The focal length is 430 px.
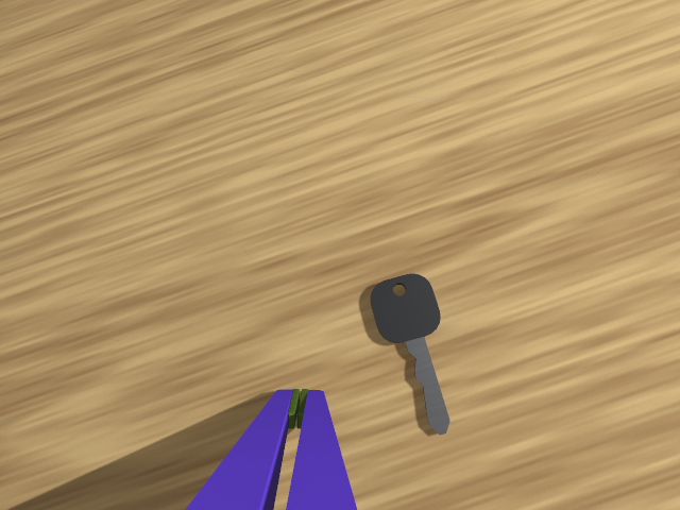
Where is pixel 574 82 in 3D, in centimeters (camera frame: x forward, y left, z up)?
(14.6, -8.0, 5.9)

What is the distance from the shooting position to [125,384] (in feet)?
0.445

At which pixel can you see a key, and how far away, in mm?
[412,329], 128 mm

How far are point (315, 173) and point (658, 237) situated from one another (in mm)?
110

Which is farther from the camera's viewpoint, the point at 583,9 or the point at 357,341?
the point at 583,9

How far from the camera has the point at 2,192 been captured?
0.512 feet

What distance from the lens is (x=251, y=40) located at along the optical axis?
0.162m

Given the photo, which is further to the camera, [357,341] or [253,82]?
[253,82]

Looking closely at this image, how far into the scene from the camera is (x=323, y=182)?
5.73 inches

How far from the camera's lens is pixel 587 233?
13.4 cm

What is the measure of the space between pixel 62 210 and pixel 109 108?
1.65 inches

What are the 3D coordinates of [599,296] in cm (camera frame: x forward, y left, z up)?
(12.9, -7.8, -1.3)

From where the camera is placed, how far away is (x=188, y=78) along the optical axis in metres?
0.161

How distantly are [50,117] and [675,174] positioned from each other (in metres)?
0.219

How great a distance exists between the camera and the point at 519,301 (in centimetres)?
13.1

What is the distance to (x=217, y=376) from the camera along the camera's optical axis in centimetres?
13.3

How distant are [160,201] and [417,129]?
9.2 cm
